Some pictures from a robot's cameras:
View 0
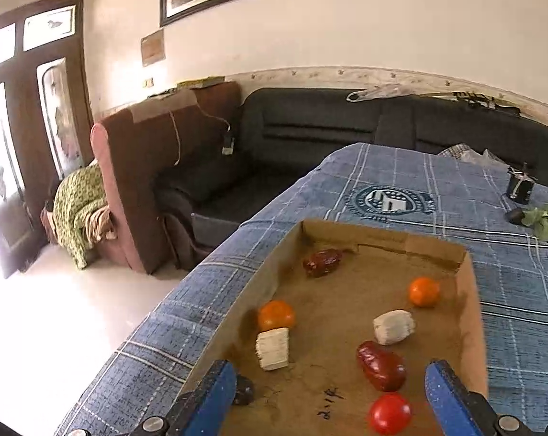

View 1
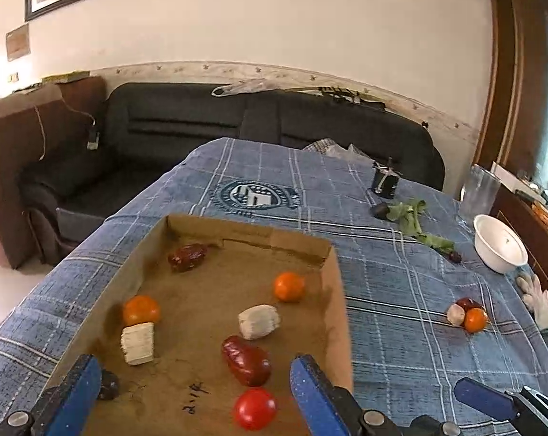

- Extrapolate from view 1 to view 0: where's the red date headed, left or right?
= right
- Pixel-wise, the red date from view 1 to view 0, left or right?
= right
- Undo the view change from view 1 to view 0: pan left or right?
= right
